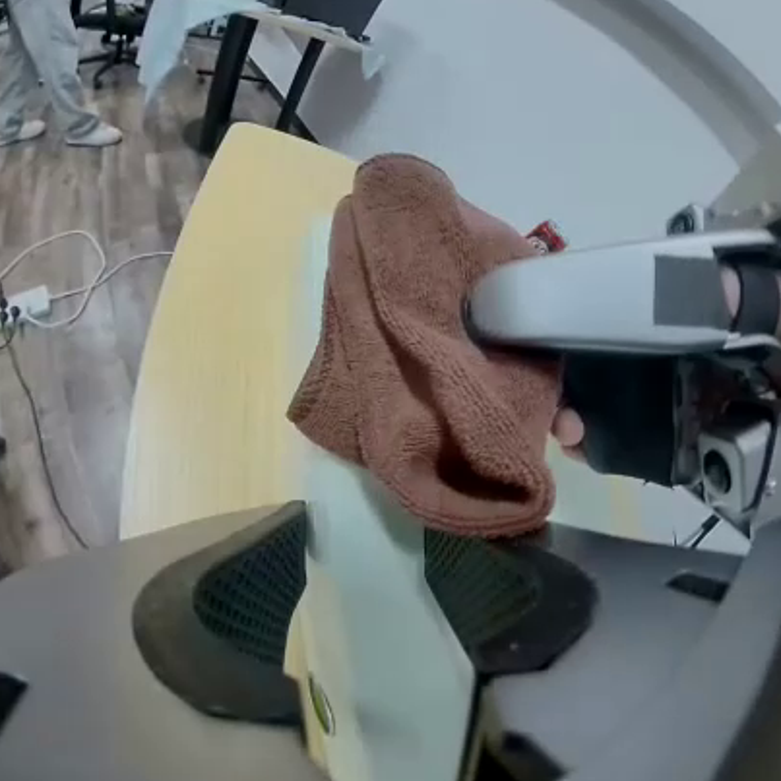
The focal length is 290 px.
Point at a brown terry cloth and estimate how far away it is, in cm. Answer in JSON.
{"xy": [464, 413], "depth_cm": 8.5}
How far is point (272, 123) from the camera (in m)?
1.606
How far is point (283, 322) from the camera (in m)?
0.184
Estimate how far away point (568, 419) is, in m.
0.106
